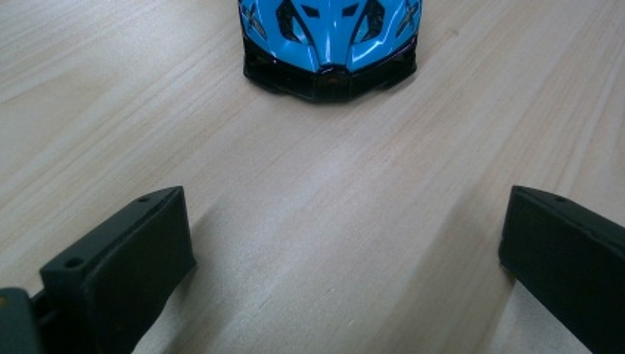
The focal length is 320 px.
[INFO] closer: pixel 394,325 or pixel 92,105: Pixel 394,325
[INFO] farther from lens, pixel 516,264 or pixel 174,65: Pixel 174,65
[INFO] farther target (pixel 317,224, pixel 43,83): Pixel 43,83
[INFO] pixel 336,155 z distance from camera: 11.3cm
